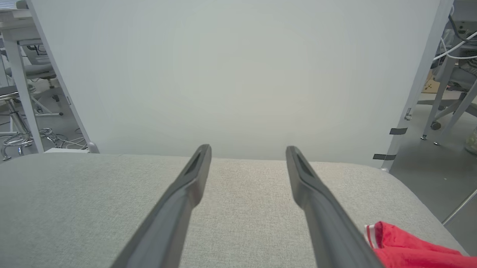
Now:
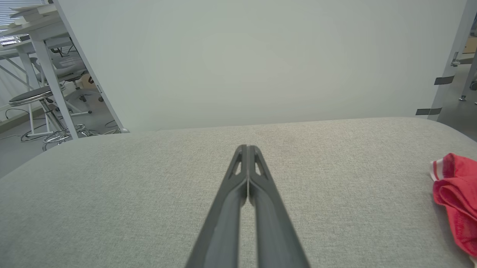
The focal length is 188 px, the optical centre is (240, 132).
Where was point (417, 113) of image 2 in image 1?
[374, 157]
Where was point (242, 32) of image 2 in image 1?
[217, 66]
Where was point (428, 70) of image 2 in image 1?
[384, 121]
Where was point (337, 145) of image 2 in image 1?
[289, 194]
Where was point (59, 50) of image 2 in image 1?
[35, 48]
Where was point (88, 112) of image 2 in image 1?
[59, 114]
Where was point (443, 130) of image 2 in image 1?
[388, 184]
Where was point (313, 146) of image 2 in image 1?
[266, 193]
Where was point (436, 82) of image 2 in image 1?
[391, 132]
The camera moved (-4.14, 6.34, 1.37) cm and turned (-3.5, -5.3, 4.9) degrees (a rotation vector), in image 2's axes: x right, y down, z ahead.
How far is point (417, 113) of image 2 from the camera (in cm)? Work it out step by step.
Match in image 1: (374, 157)
Lens distortion: too large to triangulate
Depth ~ 54.5 cm
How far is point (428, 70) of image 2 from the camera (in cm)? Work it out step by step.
Match in image 1: (384, 121)
Lens distortion: too large to triangulate
Depth ~ 48.0 cm
